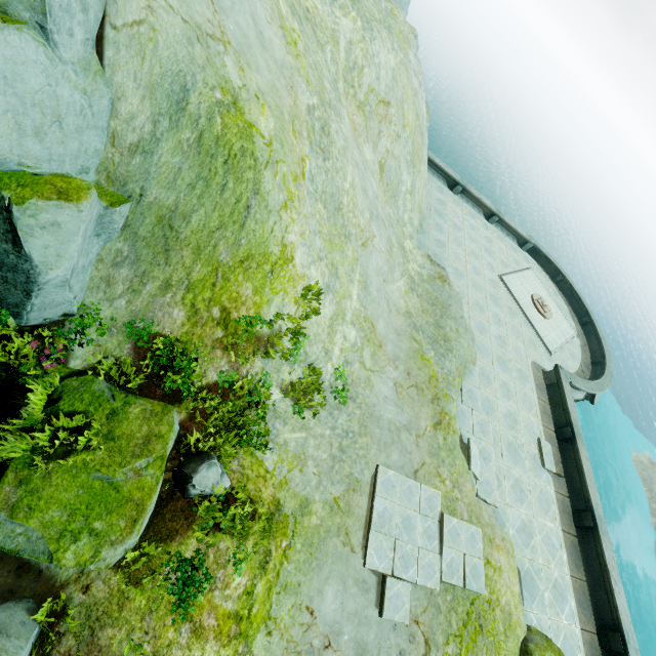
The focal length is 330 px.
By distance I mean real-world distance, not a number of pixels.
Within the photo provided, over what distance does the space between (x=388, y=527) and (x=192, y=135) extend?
31.6ft

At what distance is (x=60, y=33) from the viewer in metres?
3.77

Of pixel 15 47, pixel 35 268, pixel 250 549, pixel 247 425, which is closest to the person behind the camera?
pixel 15 47

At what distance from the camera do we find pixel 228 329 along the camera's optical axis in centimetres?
742

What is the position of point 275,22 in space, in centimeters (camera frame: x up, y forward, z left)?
(638, 684, 110)

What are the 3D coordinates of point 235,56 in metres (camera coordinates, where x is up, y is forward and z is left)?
(4.57, 5.52, 1.56)

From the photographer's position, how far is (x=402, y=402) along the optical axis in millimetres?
10922

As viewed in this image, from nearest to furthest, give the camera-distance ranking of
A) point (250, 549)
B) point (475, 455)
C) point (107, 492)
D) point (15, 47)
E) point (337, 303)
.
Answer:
point (15, 47) < point (107, 492) < point (250, 549) < point (337, 303) < point (475, 455)

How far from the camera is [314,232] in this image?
8312 mm

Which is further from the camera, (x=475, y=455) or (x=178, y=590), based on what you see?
(x=475, y=455)

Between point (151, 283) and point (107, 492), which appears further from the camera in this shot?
point (151, 283)

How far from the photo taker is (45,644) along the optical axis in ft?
14.1

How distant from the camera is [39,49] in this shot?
12.1 feet

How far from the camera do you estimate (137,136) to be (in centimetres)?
514

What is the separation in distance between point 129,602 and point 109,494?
1577 millimetres

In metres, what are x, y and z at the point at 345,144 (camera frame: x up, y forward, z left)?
(5.59, 9.96, -0.54)

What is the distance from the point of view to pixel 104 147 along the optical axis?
5090 millimetres

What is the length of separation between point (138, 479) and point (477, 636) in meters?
9.45

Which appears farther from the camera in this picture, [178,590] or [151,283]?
[151,283]

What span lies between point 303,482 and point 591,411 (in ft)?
181

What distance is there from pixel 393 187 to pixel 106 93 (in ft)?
42.2

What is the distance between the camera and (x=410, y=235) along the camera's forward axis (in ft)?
55.6

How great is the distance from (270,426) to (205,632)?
12.1ft
